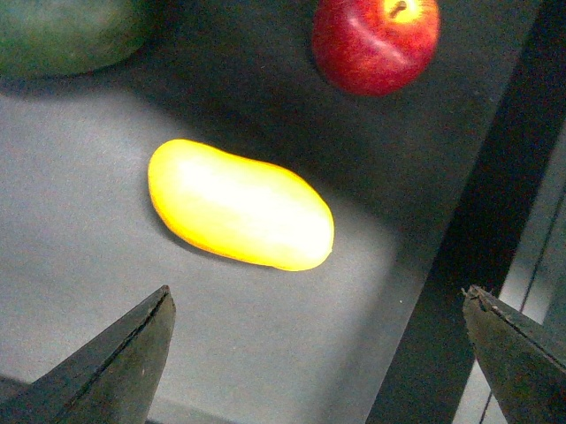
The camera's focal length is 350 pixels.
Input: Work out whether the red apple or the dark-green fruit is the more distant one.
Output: the red apple
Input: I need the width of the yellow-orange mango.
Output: roughly 5.9 cm
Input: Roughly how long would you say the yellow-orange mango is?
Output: roughly 11.3 cm
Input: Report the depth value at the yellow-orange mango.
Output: roughly 19.4 cm
